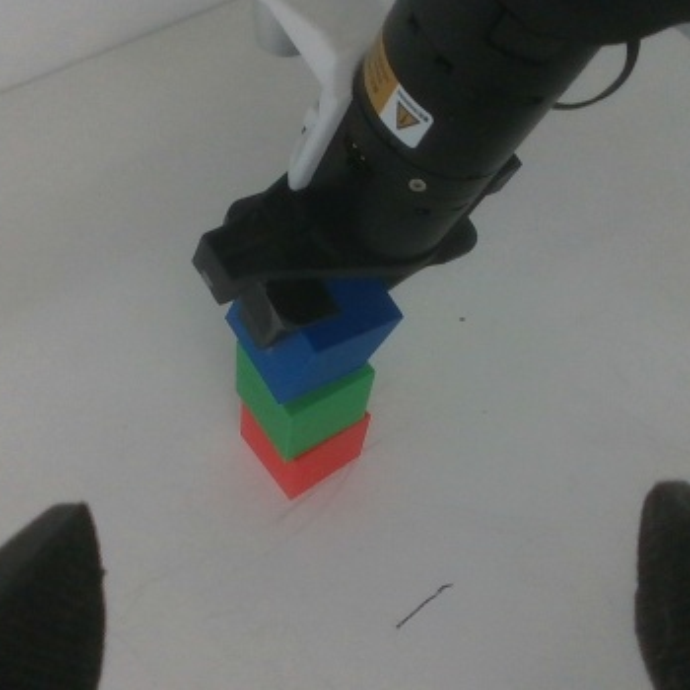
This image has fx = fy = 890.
<question>Please say if the green cube at (302,422) is on the left or right of the tool. Format: JSON</question>
<answer>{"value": "left"}</answer>
<question>How far must you still advance to be level with the green cube at (302,422), in centimeters? Format: JSON</question>
<answer>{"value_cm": 28.9}</answer>
